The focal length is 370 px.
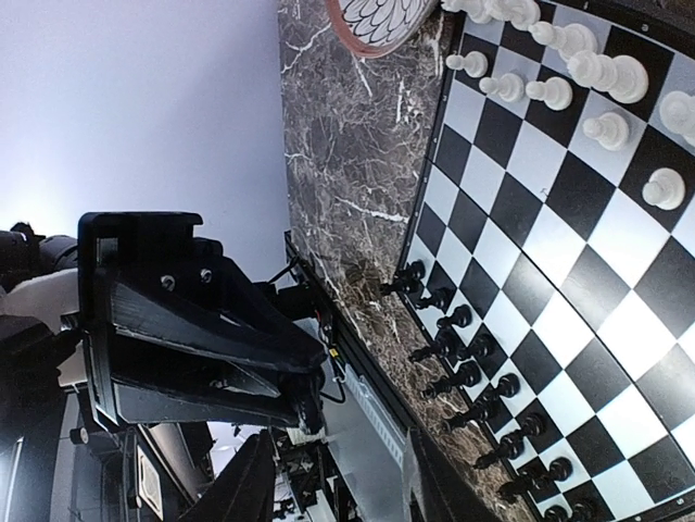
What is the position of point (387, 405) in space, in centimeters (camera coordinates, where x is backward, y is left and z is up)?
(-46.6, -6.6, -18.9)

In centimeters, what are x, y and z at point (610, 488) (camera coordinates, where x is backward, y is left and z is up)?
(-13.9, -15.0, -12.4)

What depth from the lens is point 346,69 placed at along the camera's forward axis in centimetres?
38.0

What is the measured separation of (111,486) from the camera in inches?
132.63

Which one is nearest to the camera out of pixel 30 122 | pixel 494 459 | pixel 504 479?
pixel 494 459

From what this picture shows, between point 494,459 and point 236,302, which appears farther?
point 494,459

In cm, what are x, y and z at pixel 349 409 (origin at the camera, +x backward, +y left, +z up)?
(-62.9, -2.1, -26.2)

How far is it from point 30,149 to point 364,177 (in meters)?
0.648

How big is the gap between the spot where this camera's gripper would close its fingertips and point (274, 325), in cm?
5.8

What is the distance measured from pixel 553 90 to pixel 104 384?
233 millimetres

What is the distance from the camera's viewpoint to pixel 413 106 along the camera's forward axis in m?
0.285

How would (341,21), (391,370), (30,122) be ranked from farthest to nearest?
(30,122)
(391,370)
(341,21)

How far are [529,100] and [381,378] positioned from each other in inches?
15.27

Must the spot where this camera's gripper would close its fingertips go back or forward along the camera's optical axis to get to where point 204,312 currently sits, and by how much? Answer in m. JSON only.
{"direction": "forward", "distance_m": 0.029}

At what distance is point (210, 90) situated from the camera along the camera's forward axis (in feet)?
2.035

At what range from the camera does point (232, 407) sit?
0.118m

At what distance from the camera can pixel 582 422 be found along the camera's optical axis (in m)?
0.160

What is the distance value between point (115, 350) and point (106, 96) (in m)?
0.648

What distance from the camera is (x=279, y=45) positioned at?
1.982 ft

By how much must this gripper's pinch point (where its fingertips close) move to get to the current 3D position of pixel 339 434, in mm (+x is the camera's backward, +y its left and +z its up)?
(-642, -4, -314)

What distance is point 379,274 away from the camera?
41.6 cm

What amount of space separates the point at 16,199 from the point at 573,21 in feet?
2.867

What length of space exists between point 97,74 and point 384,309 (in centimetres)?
64.9

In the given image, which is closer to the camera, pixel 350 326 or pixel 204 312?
pixel 204 312

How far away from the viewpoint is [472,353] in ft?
0.769

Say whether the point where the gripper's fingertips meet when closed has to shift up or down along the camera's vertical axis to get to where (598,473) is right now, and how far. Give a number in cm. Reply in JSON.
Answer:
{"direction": "down", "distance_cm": 6.5}

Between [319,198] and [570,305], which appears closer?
[570,305]
